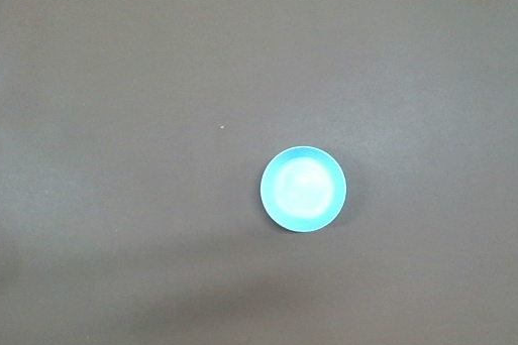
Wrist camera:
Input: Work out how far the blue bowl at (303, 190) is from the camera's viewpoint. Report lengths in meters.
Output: 0.586 m
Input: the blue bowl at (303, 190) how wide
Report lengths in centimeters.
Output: 12.6 cm
